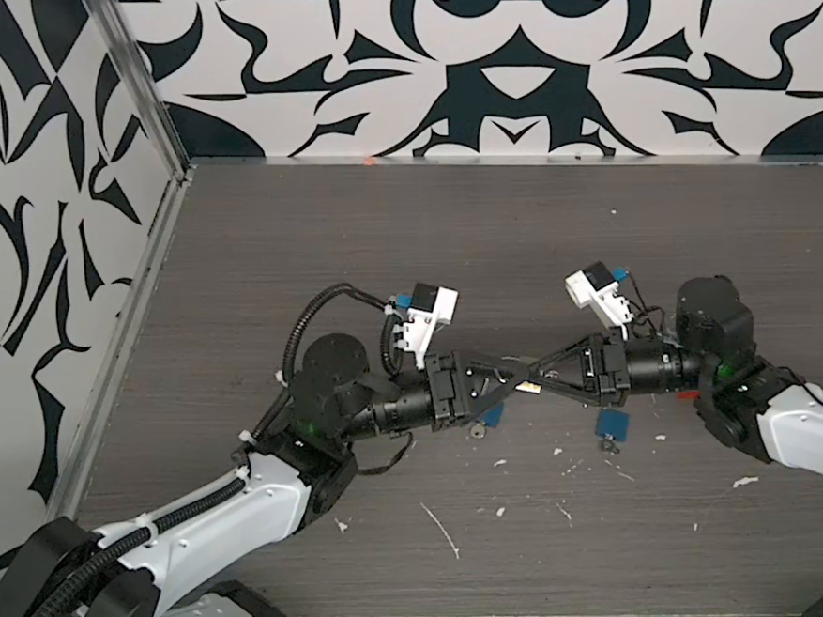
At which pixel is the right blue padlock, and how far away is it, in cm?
(614, 425), 94.1 cm
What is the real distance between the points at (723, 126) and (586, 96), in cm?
25.7
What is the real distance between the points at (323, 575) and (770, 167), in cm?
97.3
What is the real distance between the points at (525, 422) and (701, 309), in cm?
36.1
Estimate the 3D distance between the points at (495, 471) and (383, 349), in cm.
31.0
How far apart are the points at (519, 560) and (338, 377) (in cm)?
37.5
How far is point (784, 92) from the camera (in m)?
1.194
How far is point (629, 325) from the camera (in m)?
0.753
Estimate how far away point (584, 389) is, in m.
0.712
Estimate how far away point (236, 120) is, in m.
1.214
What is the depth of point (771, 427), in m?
0.618
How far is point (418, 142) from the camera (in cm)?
125.9
